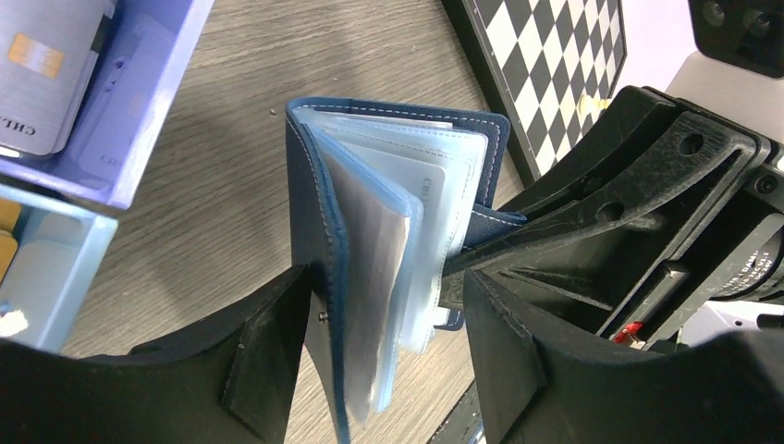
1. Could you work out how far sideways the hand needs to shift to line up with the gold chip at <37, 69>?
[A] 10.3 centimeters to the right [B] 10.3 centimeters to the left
B
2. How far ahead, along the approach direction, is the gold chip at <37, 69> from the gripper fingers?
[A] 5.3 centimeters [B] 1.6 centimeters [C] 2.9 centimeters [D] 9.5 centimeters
C
